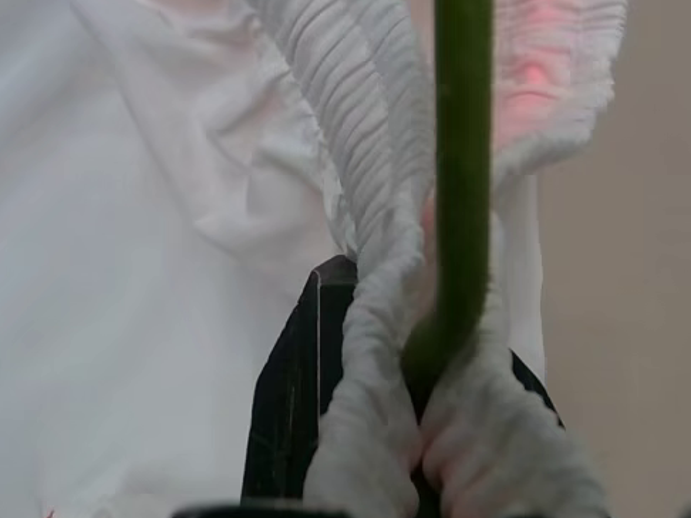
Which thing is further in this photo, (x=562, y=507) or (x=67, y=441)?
(x=67, y=441)

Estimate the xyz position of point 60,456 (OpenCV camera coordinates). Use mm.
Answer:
(-98, 68, 194)

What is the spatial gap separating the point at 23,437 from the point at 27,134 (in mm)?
112

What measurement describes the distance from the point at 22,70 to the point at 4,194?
4.9cm

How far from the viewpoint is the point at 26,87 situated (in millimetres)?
212

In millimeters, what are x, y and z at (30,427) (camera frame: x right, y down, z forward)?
(-110, 59, 196)

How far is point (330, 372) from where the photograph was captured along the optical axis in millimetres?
76

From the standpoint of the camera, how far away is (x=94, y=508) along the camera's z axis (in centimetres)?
18.8

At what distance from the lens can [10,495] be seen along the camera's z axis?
19.0 centimetres

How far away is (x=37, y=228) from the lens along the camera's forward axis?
8.22 inches

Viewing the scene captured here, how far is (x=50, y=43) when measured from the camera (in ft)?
0.69

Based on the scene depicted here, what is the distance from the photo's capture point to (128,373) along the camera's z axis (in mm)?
200

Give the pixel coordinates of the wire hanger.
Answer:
(464, 115)

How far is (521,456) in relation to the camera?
0.08 metres

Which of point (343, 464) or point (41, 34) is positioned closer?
point (343, 464)

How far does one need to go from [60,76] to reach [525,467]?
0.700 ft
